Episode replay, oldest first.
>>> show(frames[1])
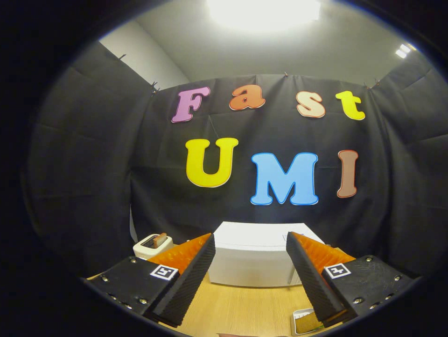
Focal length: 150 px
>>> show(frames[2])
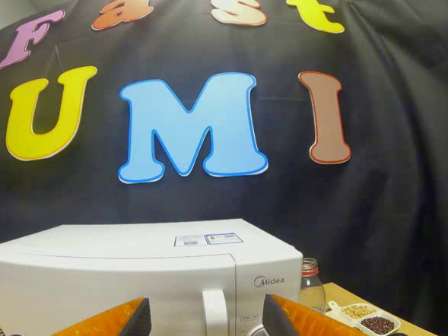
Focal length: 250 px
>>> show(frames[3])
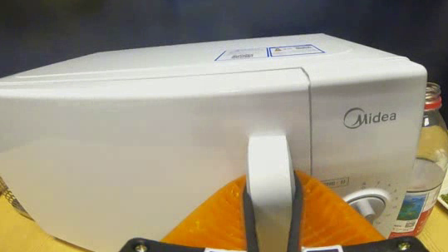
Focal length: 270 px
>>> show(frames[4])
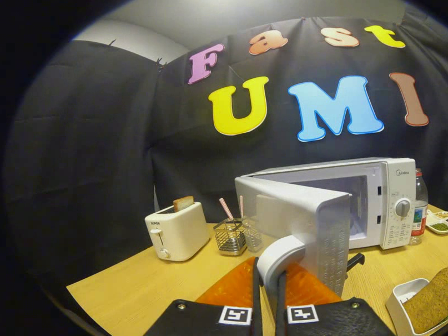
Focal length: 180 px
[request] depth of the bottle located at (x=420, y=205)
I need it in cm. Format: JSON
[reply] {"value_cm": 21.2}
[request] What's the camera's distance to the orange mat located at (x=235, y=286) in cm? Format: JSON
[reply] {"value_cm": 8.6}
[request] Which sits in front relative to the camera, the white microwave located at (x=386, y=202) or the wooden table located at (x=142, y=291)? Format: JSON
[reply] {"value": "white microwave"}
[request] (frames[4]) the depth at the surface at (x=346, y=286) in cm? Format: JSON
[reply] {"value_cm": 20.0}
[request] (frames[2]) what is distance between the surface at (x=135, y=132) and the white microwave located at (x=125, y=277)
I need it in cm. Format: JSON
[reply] {"value_cm": 43.4}
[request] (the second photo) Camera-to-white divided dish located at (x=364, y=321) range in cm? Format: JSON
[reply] {"value_cm": 33.5}
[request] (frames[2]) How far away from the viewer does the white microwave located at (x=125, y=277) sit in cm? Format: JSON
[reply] {"value_cm": 20.1}
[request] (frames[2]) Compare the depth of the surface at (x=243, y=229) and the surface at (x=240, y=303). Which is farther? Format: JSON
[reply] {"value": "surface at (x=243, y=229)"}
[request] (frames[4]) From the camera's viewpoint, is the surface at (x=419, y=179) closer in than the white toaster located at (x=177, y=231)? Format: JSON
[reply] {"value": true}
